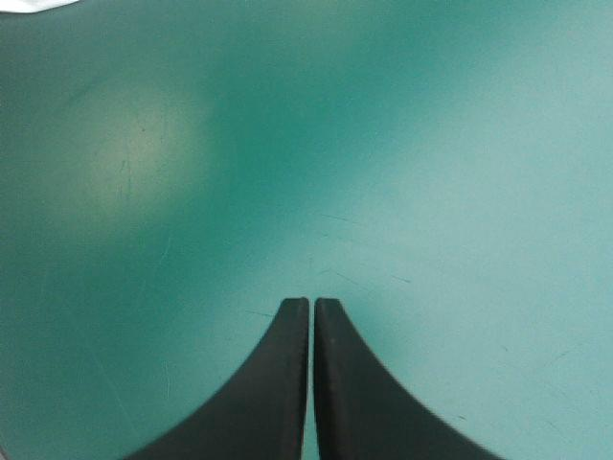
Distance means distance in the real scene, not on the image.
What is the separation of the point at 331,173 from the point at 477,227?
114 millimetres

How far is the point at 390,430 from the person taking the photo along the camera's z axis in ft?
0.217

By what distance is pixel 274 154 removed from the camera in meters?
0.372

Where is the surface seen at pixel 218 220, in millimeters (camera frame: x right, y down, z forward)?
(-67, 10, 365)

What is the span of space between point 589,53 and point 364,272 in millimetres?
243

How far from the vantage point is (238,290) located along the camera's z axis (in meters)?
0.353

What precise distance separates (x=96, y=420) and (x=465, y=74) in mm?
379

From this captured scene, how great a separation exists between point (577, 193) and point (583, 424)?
157 mm

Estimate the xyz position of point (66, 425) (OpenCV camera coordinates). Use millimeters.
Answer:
(-174, 159, 348)

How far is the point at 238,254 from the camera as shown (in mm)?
359

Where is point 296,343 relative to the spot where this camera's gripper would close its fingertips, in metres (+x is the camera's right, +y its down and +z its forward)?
(-0.003, -0.005, -0.028)

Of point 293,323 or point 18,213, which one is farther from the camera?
point 18,213

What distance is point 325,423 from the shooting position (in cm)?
8.0

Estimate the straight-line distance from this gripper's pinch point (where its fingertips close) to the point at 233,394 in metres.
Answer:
0.048

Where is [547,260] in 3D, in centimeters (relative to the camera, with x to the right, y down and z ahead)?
(17.1, 3.7, 33.7)

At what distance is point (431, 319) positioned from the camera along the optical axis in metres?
0.335

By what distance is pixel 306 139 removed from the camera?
372 mm

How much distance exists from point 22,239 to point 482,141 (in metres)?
0.365

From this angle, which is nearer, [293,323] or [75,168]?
[293,323]

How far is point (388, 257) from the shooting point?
1.135ft

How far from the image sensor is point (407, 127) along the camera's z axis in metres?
0.366

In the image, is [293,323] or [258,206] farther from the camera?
[258,206]

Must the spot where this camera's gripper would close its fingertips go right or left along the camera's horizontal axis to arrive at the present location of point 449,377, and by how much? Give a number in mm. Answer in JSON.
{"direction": "right", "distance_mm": 98}

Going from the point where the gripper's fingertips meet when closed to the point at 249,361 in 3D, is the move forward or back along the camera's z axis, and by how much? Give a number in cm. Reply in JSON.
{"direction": "back", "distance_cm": 3.5}

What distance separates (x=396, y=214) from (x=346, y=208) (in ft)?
0.122
